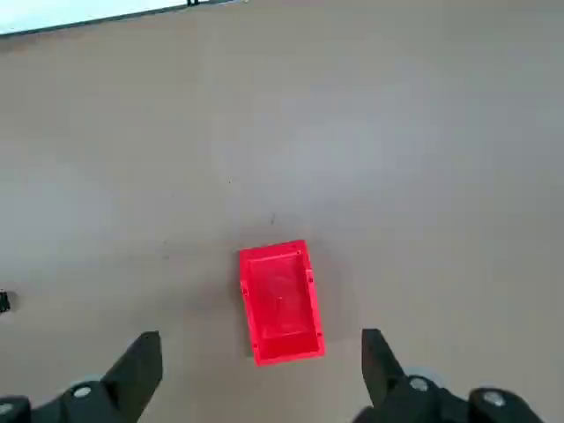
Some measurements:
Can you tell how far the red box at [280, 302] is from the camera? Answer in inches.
23.3 inches

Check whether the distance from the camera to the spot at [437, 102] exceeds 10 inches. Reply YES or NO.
YES

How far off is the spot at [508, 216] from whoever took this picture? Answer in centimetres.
59.3 centimetres

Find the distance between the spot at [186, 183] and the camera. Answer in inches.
23.1 inches

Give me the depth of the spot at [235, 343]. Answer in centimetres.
60.6 centimetres

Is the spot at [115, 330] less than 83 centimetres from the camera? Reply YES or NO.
YES

